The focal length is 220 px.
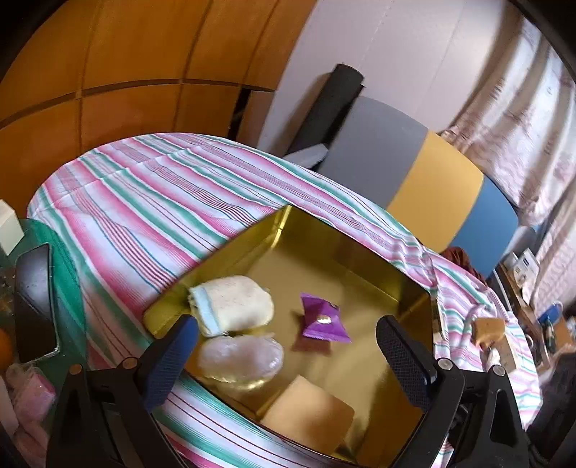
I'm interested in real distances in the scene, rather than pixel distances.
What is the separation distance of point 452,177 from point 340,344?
1.011 metres

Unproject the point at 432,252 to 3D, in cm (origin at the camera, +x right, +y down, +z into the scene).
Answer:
(44.1, 0.2, 56.5)

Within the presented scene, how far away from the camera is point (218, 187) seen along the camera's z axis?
1.325 ft

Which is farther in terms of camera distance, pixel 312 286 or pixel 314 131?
pixel 314 131

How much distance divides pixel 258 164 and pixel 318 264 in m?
0.317

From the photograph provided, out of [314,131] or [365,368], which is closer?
[365,368]

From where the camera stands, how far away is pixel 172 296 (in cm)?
17.8

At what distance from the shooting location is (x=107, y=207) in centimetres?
26.2

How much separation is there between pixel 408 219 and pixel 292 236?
813mm

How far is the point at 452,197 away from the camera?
81.2cm

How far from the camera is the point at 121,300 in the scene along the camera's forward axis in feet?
0.609

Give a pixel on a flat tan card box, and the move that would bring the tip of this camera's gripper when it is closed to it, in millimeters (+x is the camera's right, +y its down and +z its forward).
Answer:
(309, 414), offset (18, 93, 9)

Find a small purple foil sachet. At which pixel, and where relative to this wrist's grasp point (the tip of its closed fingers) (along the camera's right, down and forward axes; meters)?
(323, 322), offset (0.040, 0.039, 0.091)

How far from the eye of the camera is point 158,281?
0.733 feet

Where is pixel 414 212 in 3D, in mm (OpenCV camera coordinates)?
(604, -185, 907)

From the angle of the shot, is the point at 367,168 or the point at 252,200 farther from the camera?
the point at 367,168

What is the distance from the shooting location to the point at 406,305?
1.069ft

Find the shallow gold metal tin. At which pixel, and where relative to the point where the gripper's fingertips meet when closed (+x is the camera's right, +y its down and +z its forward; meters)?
(334,238), offset (0.075, -0.056, 0.207)

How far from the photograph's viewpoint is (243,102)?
36.21 inches

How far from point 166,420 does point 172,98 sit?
85.3cm

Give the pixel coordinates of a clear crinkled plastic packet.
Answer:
(241, 358)
